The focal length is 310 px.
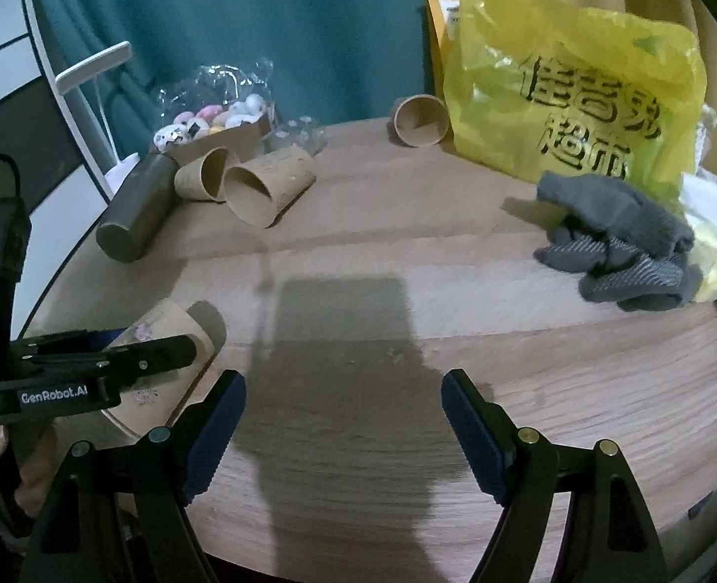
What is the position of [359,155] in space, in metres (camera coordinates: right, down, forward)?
(0.003, -0.179, 0.377)

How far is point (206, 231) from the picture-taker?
1.052 ft

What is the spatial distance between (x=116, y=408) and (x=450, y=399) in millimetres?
170

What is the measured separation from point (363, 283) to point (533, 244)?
0.469 feet

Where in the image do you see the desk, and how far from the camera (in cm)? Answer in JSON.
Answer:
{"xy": [522, 358], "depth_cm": 16.3}

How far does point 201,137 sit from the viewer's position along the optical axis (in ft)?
1.289

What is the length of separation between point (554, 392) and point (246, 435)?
0.183 meters

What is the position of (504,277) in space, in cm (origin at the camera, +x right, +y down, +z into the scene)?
(10.6, -1.0, 20.4)

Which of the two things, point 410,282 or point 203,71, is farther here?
point 203,71

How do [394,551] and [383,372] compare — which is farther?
[383,372]

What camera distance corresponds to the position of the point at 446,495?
123 mm

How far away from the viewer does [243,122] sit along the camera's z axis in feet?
1.360

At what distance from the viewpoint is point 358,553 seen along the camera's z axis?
10.9 cm

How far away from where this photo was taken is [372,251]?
247 mm

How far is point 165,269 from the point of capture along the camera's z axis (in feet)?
0.940

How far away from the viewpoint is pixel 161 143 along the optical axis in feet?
1.264

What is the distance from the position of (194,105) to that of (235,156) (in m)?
0.189
